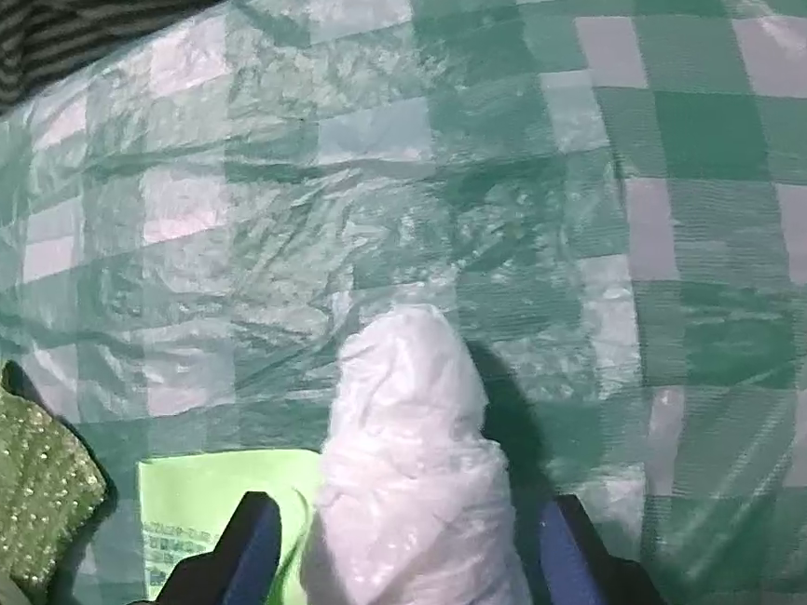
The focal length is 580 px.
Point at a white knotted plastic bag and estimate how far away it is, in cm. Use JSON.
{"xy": [413, 574], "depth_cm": 11.1}
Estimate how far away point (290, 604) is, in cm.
14.9
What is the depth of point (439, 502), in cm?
11.3
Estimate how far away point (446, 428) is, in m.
0.121
